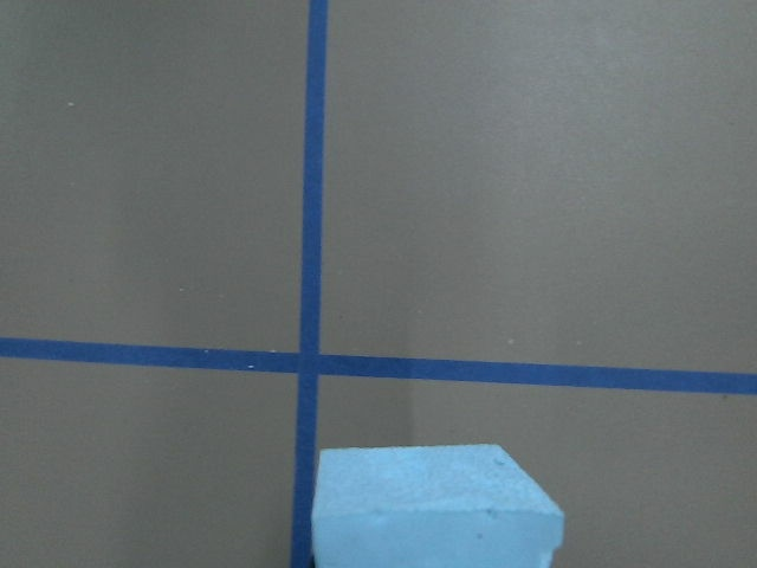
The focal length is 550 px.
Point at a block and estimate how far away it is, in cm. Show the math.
Pixel: (427, 505)
Endpoints: (314, 506), (556, 506)
Span in the image = 556 - 314 = 242 px
True span: about 5.5 cm
Distance = focal length * true span / span in the image = 550 * 5.5 / 242 = 12.5 cm
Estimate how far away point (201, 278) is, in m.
0.278
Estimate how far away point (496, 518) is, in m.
0.121
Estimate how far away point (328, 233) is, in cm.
27.7
